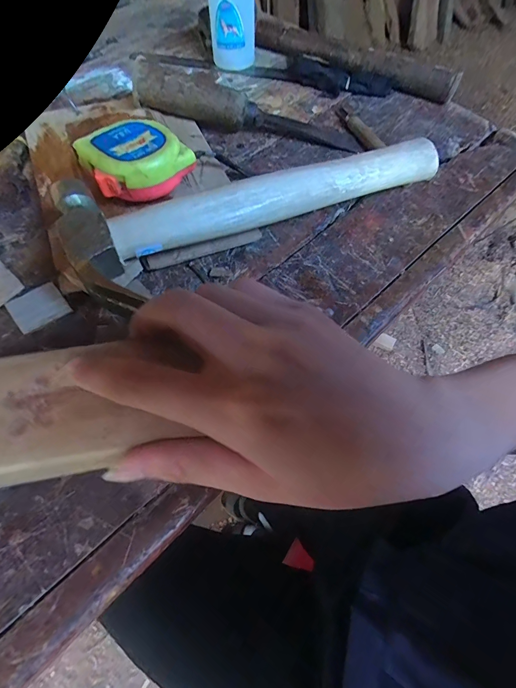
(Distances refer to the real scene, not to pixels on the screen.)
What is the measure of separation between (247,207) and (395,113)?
27.8 cm

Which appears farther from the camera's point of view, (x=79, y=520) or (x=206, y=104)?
(x=206, y=104)

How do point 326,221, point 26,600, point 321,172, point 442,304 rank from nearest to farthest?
point 26,600
point 321,172
point 326,221
point 442,304

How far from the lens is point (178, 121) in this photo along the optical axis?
0.334m

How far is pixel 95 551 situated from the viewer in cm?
17.2

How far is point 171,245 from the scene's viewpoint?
0.226 meters

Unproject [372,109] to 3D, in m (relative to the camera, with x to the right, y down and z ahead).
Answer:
(0.131, -0.269, 0.386)

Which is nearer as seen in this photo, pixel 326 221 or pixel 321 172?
pixel 321 172

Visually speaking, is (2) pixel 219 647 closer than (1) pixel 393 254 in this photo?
No

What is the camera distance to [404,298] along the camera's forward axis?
0.839ft

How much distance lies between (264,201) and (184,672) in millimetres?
483

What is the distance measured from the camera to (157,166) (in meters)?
0.242

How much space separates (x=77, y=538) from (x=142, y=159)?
0.788 ft

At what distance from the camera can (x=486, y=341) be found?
138.3 cm

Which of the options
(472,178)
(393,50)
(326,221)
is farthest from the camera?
(393,50)

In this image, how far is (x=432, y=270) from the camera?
271mm

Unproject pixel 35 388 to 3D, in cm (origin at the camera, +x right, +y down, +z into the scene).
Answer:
(-11.0, 2.2, 16.7)

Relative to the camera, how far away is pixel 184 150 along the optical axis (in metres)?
0.254

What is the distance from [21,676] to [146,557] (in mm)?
65

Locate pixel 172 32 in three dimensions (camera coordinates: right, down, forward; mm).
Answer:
(-118, -428, 464)

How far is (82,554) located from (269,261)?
22.0cm

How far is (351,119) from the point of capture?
359 mm

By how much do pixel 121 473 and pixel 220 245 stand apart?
0.177 metres
